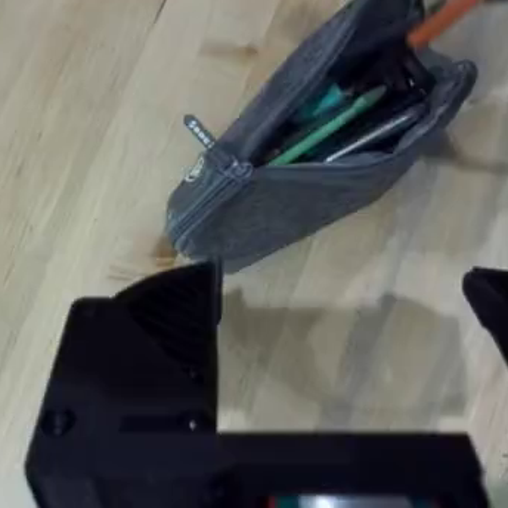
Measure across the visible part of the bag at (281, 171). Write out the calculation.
Physical size ≈ 22.1 cm
Edge pixels: (187, 255), (418, 51)
Size in pixels = √((418 - 187)² + (255 - 51)²) = 308 px
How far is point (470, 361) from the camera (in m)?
0.371
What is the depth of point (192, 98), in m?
0.427
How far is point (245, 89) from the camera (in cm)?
42.5
